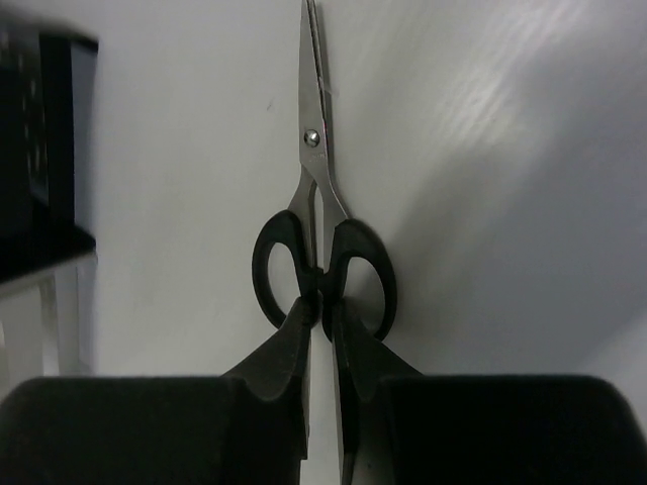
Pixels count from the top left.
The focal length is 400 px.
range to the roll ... Not in view.
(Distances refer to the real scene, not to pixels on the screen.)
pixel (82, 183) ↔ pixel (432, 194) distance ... 17.6 cm.
